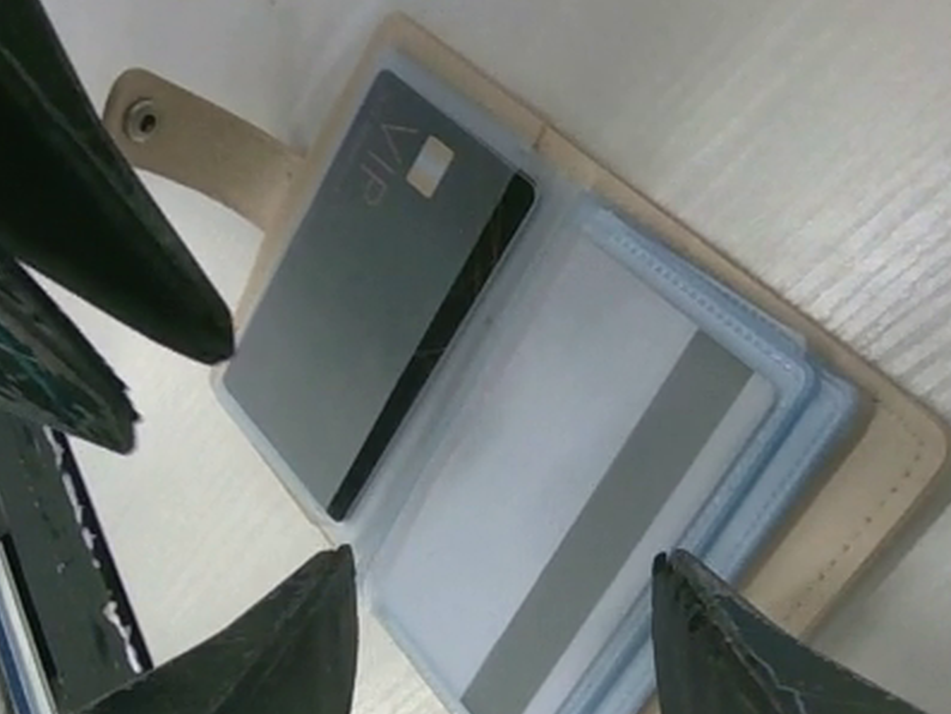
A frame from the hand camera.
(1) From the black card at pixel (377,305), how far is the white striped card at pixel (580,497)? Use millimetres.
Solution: 68 millimetres.
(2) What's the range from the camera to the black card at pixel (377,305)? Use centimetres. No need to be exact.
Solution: 22 centimetres.
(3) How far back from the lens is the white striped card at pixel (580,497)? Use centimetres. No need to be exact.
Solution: 19 centimetres.
